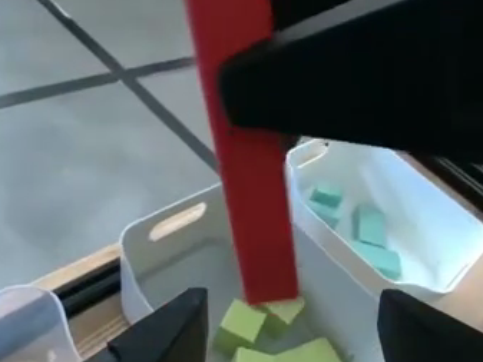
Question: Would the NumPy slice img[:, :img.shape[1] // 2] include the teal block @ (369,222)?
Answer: No.

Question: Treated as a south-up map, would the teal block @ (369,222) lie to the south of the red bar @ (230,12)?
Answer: No.

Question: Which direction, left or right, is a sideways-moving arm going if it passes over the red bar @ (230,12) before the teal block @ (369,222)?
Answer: Right.

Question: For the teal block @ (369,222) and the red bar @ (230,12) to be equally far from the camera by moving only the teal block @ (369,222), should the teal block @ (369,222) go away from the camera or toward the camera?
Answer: Toward the camera.

